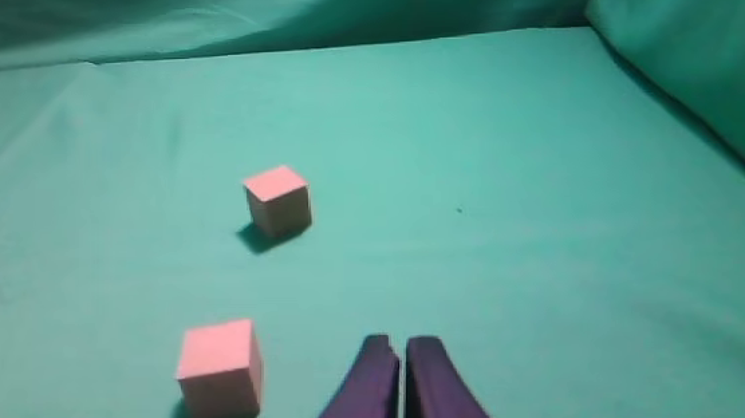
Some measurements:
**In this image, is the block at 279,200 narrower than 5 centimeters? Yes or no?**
Yes

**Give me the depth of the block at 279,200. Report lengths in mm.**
About 399 millimeters

